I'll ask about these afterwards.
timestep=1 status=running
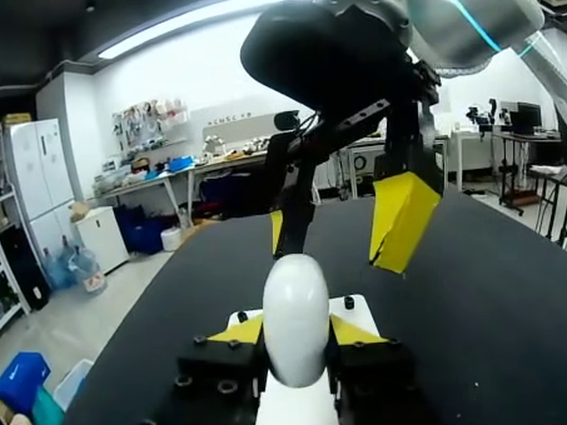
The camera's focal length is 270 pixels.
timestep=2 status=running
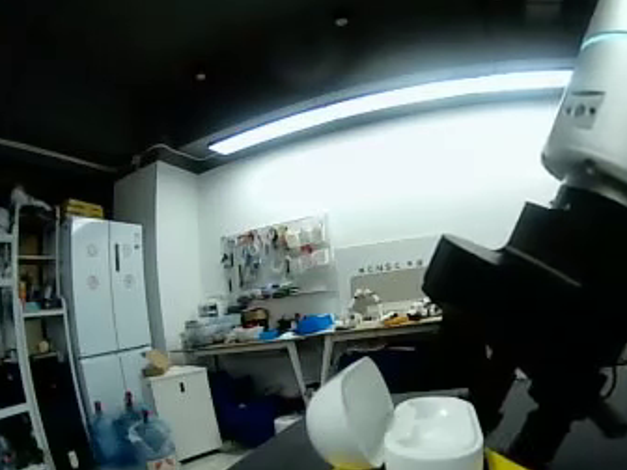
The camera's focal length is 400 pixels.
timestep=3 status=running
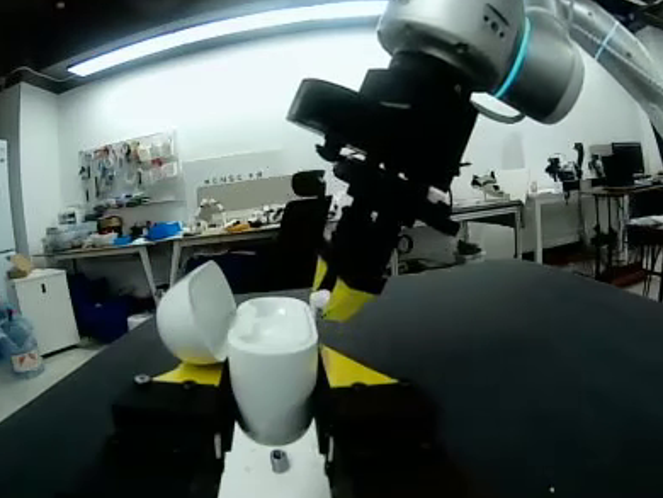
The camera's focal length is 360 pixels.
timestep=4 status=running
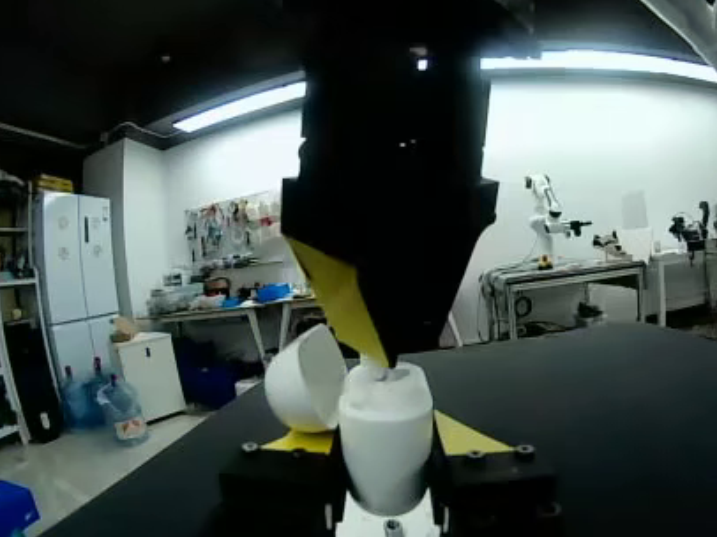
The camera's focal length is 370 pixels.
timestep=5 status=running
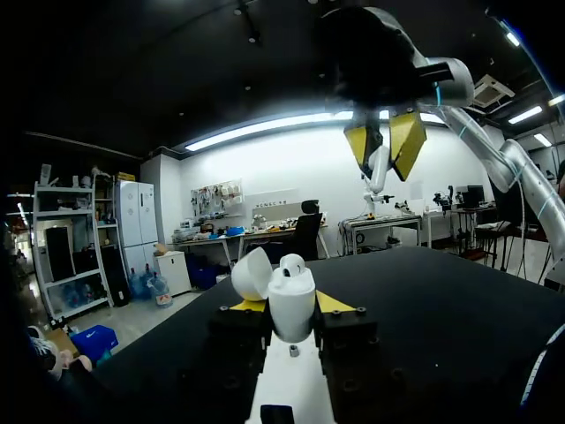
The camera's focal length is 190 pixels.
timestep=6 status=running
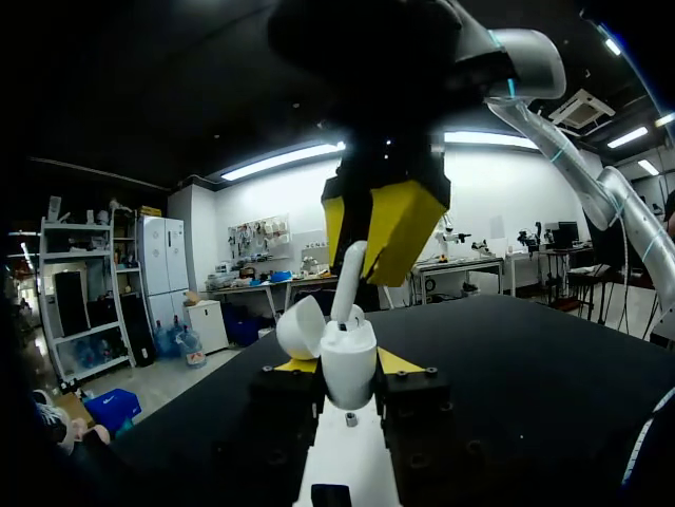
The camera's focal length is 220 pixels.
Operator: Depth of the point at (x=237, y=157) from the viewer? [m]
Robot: 2.87 metres
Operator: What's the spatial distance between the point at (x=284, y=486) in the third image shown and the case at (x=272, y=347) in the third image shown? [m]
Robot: 0.13 metres
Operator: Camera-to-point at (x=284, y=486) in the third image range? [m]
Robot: 0.17 metres
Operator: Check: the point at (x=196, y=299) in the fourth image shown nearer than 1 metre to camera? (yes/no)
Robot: No
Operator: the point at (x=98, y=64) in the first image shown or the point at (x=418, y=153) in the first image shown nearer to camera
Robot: The point at (x=418, y=153) in the first image shown
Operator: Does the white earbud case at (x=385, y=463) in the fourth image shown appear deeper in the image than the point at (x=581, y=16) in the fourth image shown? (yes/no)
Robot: No
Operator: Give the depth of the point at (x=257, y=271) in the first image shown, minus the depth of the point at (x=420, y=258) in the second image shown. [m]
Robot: -2.66 metres
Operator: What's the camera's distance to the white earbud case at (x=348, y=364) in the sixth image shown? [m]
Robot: 0.08 metres
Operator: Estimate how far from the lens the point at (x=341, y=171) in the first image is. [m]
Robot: 2.62 metres
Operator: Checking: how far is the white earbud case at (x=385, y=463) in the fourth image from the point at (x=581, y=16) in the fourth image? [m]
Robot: 3.62 metres
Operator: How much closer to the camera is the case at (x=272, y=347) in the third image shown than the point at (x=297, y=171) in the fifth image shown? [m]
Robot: 3.05 metres
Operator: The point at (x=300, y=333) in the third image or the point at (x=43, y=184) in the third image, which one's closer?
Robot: The point at (x=300, y=333) in the third image
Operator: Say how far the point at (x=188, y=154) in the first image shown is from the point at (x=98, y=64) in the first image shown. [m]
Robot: 2.13 metres
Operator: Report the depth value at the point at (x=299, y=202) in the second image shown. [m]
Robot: 3.64 metres
